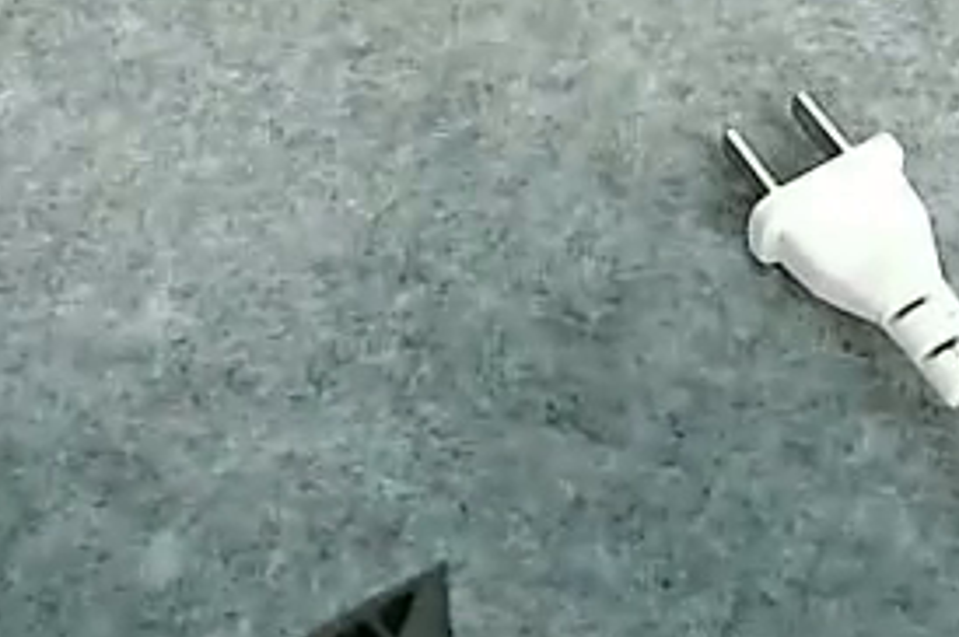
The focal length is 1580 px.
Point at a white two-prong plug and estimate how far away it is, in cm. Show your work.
Position in the image: (848, 229)
Edge pixels: (804, 285), (933, 224)
Size in pixels = √((933 - 804)² + (285 - 224)²) = 143 px
Physical size ≈ 2.0 cm
Distance = focal length × physical size / size in pixels = 1580 × 2.0 / 143 = 22.1 cm
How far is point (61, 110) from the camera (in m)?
0.236
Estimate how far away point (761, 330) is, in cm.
22.4
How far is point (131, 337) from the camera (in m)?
0.222
